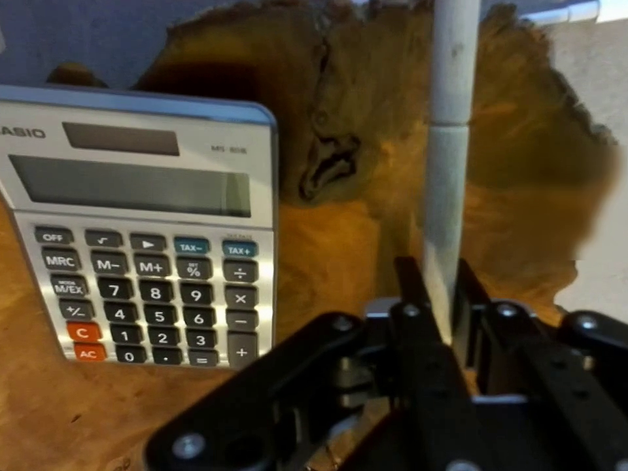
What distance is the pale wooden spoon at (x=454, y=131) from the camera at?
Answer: 131 millimetres
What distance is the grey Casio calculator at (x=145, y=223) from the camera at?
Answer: 188 millimetres
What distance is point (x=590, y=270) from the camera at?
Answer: 219 millimetres
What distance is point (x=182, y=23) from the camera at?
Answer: 148 millimetres
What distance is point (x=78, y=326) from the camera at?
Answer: 222 millimetres
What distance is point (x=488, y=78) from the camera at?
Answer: 143 millimetres
